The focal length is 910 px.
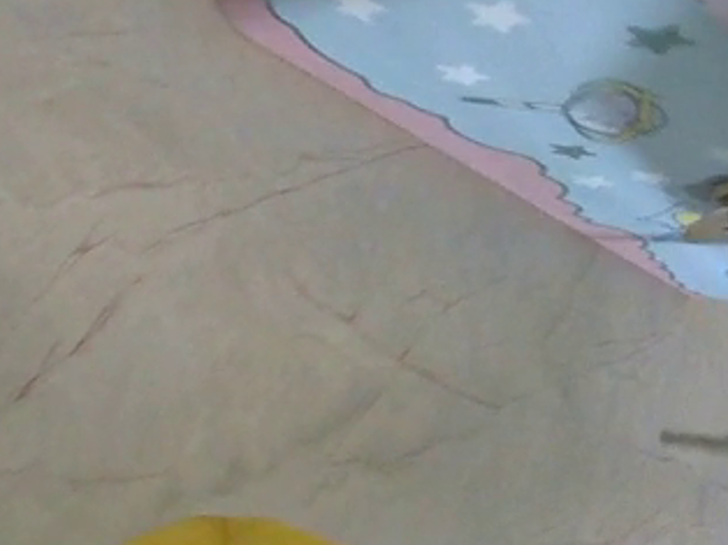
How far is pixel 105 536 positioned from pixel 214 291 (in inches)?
1.37

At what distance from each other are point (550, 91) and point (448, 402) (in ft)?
0.21

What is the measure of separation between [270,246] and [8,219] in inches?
1.62

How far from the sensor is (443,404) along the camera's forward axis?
0.538ft

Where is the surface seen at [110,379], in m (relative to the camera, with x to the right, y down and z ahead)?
(-0.032, 0.013, 0.112)

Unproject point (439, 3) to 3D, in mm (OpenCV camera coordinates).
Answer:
(8, -30, 104)

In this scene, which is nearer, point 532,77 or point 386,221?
point 532,77

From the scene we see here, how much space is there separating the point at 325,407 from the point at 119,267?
0.145 ft

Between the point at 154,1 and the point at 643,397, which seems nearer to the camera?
the point at 154,1

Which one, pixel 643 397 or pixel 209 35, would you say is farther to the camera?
pixel 643 397

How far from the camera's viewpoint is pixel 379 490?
153 millimetres

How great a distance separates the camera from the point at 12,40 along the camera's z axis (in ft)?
0.32

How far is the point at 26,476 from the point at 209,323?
0.03 m

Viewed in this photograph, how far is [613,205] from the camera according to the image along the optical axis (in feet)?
0.54

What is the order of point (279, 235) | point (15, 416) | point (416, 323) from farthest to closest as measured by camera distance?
point (416, 323) → point (279, 235) → point (15, 416)

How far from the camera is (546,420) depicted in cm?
18.9

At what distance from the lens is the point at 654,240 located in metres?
0.18

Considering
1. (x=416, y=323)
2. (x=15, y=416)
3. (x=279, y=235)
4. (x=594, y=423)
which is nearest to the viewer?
(x=15, y=416)

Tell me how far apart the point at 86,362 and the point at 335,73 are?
5.3 cm

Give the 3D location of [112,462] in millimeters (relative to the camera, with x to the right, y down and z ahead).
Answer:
(-32, 24, 113)

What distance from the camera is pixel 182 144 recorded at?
11.8 centimetres

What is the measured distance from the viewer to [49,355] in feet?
0.35

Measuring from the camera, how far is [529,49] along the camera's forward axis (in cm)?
11.1
